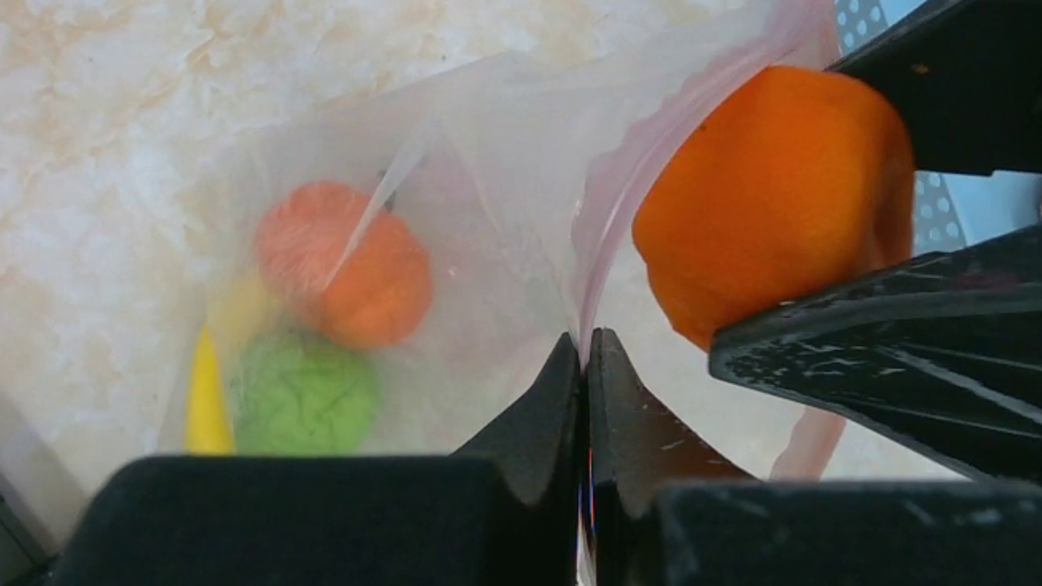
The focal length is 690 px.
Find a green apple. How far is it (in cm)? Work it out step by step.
Location: (301, 391)
Opposite edges: (229, 391), (379, 391)
Span in the image = 379 - 229 = 150 px
Actual span ≈ 7.7 cm
Depth = focal length * actual span / span in the image = 690 * 7.7 / 150 = 35.4 cm
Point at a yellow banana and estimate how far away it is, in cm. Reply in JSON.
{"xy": [206, 385], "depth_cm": 36.5}
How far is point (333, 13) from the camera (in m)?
0.420
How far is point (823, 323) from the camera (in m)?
0.124
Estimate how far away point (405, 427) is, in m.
0.379
